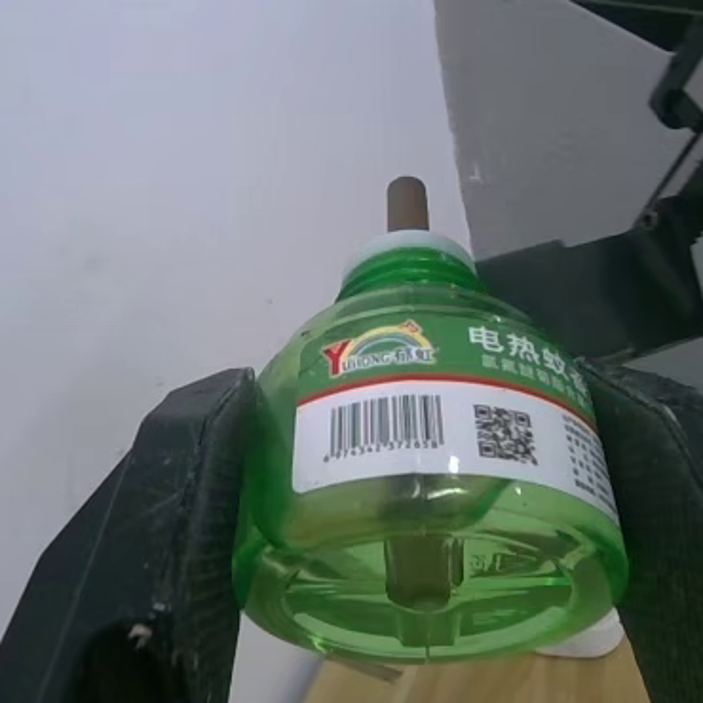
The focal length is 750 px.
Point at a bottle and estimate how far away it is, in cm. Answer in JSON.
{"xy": [426, 512], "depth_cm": 6.8}
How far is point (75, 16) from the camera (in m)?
0.295
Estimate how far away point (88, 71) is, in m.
0.298
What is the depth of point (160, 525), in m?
0.065
